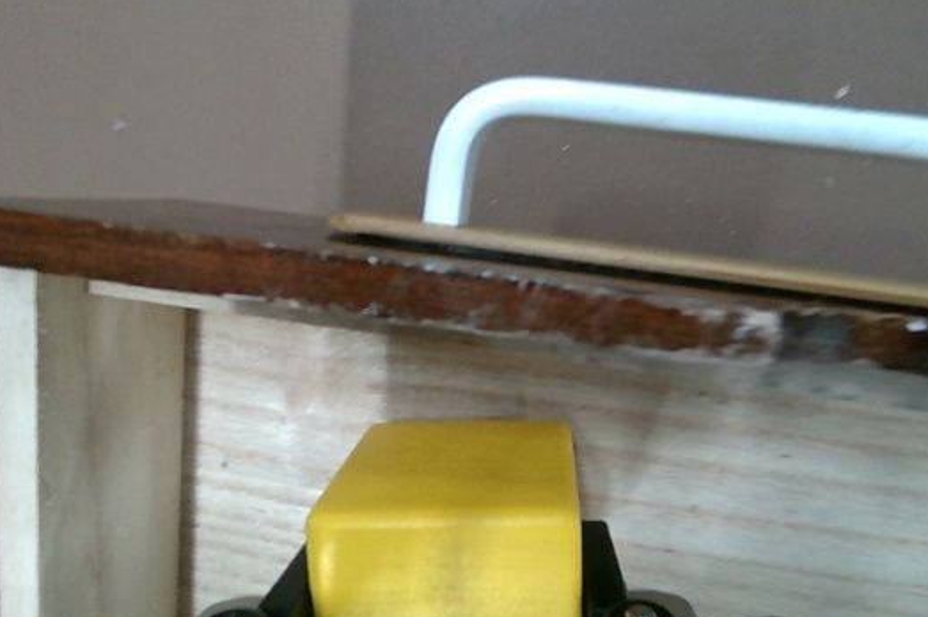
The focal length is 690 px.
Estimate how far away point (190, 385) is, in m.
0.18
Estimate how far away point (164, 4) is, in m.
0.28
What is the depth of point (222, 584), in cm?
19.2
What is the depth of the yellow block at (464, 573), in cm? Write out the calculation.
Actual span: about 5.0 cm
Edge pixels: (308, 576), (581, 572)
Span in the image = sqrt((581 - 308)^2 + (576 - 572)^2) = 273 px
Depth = focal length * actual span / span in the image = 690 * 5.0 / 273 = 12.6 cm
